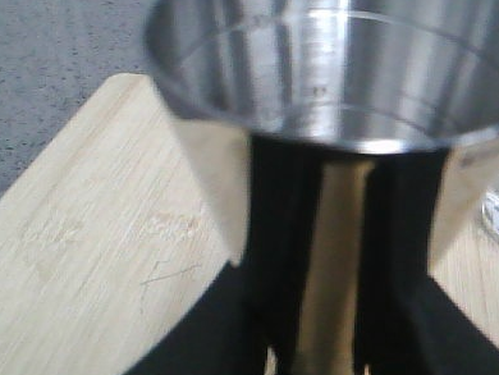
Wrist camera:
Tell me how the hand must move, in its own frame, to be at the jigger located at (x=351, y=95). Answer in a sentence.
The hand-frame displacement from the fingertips to the jigger is 0.4 centimeters to the right, 3.9 centimeters up and 0.8 centimeters back.
